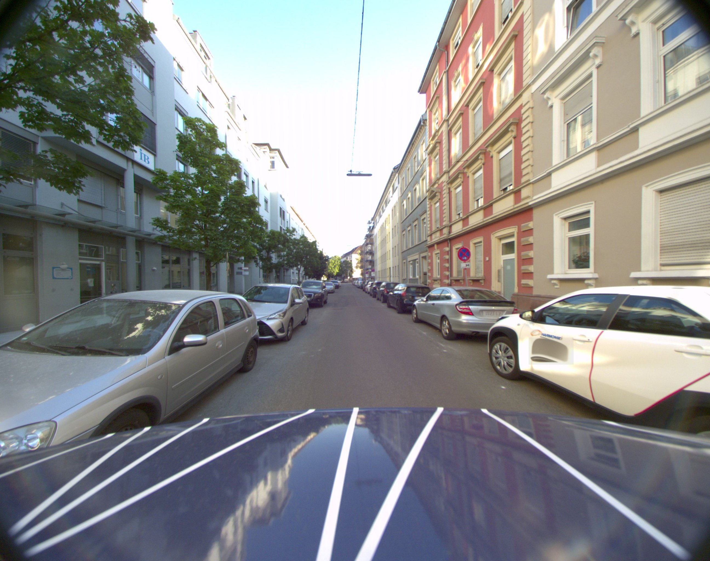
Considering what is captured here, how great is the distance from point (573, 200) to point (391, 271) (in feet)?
98.8

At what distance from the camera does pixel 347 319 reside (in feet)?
34.9

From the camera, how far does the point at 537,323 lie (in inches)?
131

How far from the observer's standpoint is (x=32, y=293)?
7921 mm

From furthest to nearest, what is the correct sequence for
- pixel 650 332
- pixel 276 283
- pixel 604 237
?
pixel 276 283
pixel 604 237
pixel 650 332

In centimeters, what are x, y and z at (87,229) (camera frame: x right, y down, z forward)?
(-905, -183, 841)

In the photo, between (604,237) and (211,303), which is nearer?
(211,303)

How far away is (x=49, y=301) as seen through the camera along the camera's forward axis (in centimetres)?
825

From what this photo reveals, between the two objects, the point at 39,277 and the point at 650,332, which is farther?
the point at 39,277

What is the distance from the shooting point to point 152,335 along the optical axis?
8.63 feet

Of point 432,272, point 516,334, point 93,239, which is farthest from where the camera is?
point 432,272

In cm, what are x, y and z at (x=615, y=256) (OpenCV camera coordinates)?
(659, -67, 633)

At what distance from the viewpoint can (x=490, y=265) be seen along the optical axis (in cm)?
1188

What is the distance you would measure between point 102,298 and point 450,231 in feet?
59.4

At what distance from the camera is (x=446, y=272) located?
54.4 ft

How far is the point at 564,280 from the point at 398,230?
24.6 metres

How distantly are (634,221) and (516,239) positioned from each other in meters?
4.16

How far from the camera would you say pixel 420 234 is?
75.4 feet

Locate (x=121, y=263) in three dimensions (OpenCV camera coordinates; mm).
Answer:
(-10462, -859, 11096)

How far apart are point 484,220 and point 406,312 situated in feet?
19.7

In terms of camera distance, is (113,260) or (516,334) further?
(113,260)

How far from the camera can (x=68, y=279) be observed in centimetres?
880

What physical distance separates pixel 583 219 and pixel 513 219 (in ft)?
9.61
